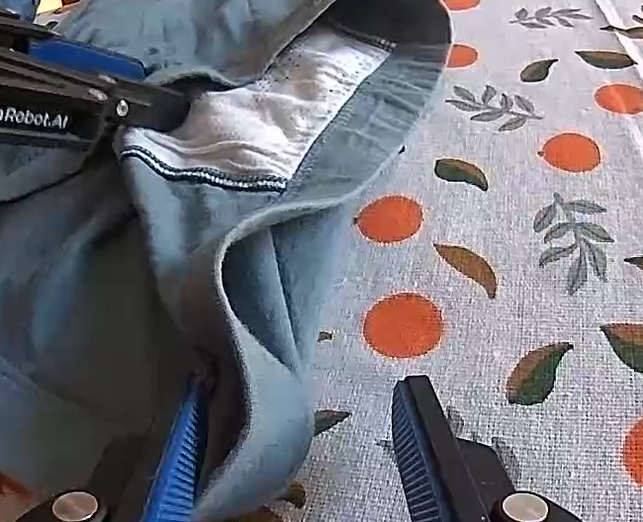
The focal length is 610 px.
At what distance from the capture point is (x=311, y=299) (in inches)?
6.68

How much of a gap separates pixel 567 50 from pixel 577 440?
17.8cm

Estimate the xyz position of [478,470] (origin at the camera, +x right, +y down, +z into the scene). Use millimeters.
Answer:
(25, 33, 89)

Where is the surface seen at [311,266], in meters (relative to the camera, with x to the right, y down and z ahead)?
(-0.003, 0.002, 0.174)

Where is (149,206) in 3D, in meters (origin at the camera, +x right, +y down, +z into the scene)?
(-0.053, -0.017, 0.184)

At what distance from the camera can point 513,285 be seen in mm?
164

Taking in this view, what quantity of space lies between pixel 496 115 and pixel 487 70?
3.3 cm

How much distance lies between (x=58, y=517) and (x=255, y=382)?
0.05 metres

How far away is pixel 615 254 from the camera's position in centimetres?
16.2

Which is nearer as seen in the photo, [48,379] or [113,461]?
[113,461]

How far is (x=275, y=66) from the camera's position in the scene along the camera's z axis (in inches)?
9.61

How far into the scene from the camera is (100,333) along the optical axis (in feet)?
0.58

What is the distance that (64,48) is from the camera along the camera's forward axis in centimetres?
23.0

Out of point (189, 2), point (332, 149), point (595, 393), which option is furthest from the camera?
point (189, 2)

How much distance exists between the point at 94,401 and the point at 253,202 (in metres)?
0.08

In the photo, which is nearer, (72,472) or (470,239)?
(72,472)

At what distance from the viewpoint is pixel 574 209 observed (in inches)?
7.00

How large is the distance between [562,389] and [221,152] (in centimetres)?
13.3

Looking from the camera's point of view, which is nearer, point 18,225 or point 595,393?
point 595,393

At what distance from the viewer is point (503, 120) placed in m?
0.21

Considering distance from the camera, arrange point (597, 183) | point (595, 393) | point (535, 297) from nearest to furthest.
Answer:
point (595, 393), point (535, 297), point (597, 183)

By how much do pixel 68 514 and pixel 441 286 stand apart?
12.0 cm

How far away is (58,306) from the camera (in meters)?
0.19
